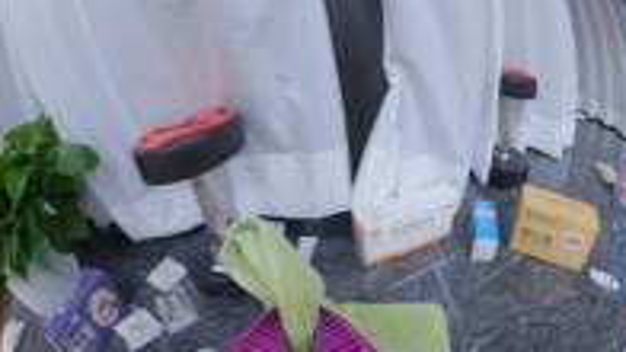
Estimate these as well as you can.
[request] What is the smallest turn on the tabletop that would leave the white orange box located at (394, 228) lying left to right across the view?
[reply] 14°
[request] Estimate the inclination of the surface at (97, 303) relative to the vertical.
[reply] 4°
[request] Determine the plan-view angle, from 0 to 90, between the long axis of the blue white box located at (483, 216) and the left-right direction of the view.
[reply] 67°
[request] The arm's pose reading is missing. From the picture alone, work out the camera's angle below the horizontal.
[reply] 27°
